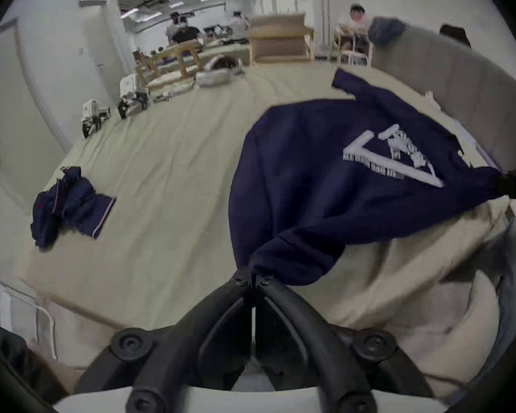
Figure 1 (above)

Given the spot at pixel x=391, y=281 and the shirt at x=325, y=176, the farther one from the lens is the shirt at x=325, y=176.
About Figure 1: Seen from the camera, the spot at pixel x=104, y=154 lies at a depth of 0.420 m.
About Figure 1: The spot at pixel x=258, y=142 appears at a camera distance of 0.279 m.
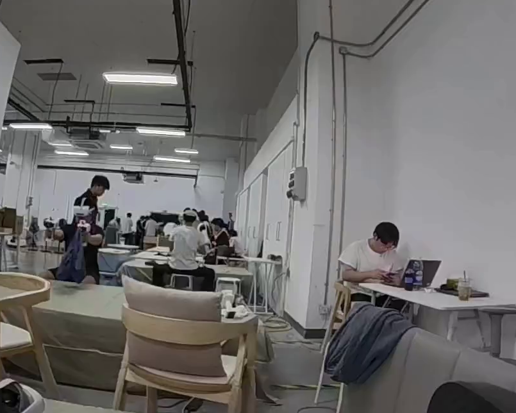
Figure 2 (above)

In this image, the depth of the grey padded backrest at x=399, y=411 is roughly 0.699 m.
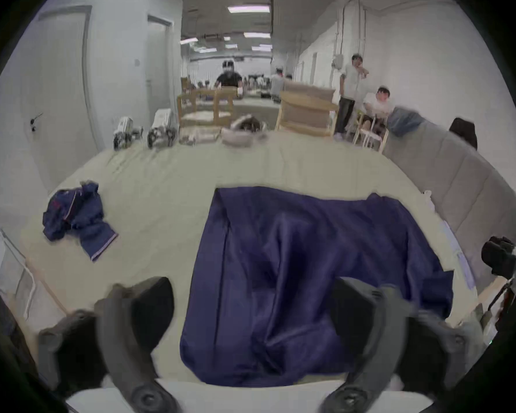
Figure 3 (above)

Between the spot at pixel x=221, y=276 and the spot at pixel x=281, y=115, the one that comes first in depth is the spot at pixel x=221, y=276.
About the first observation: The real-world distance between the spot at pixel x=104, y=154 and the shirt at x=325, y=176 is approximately 0.636 m.
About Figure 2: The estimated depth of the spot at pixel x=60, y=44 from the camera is 7.138 m.
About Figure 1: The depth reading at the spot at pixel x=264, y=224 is 0.204 m.
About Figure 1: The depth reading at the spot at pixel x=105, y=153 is 0.424 m.
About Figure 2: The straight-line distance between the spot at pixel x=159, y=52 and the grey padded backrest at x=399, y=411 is 8.657 m.
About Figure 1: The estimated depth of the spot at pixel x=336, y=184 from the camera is 0.226 m.
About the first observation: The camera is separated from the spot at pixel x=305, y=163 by 0.250 m.
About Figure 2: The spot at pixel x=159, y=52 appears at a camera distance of 7.875 m.
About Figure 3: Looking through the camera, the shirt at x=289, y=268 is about 0.258 m away.
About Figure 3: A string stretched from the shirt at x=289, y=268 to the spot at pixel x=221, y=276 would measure 0.116 m.
